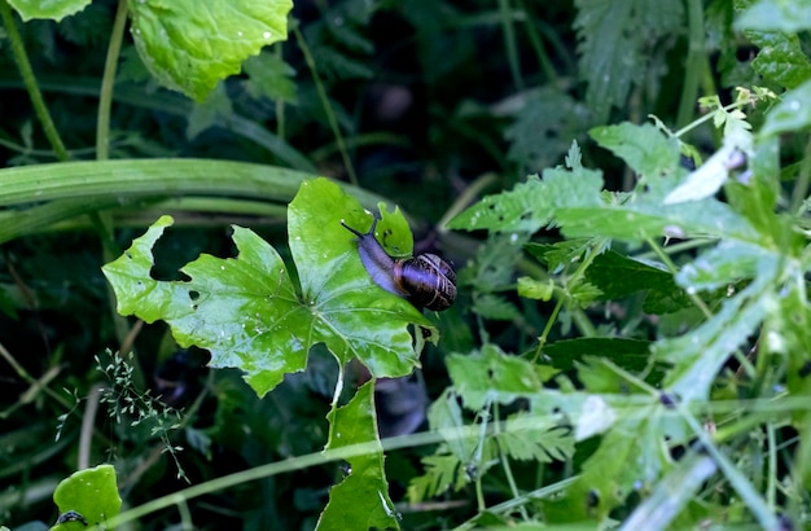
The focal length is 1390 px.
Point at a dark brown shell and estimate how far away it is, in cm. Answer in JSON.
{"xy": [426, 281], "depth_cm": 39.7}
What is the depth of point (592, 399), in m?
0.298
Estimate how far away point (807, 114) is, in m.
0.283
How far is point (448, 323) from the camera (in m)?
0.443
